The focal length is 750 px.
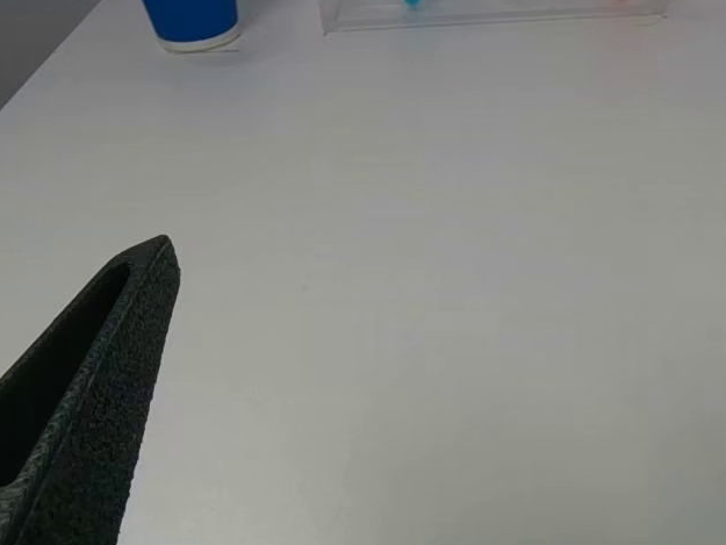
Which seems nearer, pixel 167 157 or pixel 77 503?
pixel 77 503

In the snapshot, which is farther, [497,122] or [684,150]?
[497,122]

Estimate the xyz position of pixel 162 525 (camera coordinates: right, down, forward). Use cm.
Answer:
(-6.4, 8.2, 24.6)

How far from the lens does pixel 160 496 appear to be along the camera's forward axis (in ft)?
0.837

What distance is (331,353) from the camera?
0.295 metres

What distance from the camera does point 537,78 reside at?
45.4 centimetres

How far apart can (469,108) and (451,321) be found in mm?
177

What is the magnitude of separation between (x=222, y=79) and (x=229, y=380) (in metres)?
0.272

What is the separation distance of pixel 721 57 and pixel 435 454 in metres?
0.342

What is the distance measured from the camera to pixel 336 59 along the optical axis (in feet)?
1.658

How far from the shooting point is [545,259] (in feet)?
1.060

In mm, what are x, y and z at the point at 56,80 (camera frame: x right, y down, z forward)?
(-210, -132, 533)

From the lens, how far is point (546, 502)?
9.19 inches

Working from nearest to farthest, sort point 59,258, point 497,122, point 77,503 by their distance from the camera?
1. point 77,503
2. point 59,258
3. point 497,122

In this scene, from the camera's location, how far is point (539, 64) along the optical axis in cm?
47.0

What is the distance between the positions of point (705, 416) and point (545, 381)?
0.056m

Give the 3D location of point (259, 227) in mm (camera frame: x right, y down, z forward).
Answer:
(-49, -22, 366)

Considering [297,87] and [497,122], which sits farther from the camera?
[297,87]

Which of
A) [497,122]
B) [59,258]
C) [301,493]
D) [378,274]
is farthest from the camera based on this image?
[497,122]

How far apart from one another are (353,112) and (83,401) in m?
0.377

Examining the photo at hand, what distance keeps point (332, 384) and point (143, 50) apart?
14.60 inches

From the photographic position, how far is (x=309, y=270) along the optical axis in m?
0.336

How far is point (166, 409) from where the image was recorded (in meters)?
0.285
